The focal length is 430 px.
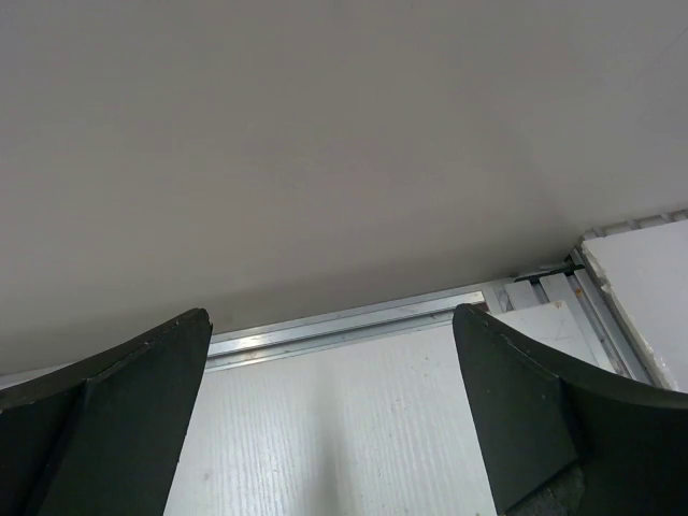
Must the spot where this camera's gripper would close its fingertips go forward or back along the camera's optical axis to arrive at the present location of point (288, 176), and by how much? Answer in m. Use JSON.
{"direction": "forward", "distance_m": 0.079}

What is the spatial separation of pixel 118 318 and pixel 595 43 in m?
0.335

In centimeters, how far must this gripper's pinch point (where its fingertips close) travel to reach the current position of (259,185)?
10.8

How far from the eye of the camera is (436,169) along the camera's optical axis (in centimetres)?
24.6

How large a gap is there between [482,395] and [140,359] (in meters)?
0.091

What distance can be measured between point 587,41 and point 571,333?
0.183 m

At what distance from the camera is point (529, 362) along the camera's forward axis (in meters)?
0.091

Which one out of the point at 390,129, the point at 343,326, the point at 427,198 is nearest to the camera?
the point at 390,129

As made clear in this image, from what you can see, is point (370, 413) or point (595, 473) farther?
point (370, 413)

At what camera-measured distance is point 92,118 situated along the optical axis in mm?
178

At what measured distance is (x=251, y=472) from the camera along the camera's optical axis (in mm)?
253

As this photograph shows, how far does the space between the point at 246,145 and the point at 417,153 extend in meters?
0.092

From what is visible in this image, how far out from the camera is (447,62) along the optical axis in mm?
191

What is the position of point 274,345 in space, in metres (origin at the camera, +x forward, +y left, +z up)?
(0.300, 0.050, -0.060)

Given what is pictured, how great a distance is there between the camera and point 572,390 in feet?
0.244

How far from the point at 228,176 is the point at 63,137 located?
73 millimetres

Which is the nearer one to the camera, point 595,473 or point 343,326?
point 595,473

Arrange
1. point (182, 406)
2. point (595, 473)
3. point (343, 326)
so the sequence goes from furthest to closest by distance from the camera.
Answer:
point (343, 326)
point (182, 406)
point (595, 473)

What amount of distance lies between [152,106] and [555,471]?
190 mm

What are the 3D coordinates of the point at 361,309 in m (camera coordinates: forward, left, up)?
(0.312, -0.011, -0.035)

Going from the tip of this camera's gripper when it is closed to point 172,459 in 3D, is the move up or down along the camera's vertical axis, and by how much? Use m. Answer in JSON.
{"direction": "down", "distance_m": 0.036}

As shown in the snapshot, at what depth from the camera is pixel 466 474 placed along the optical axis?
0.247 metres

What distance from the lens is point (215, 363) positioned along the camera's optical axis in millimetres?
292

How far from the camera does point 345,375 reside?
28.1 centimetres

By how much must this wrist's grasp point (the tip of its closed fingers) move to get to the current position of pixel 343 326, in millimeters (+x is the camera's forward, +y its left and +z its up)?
(153, -3, -27)

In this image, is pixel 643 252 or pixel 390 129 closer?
pixel 390 129

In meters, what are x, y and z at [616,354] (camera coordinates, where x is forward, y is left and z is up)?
(0.281, -0.180, -0.062)
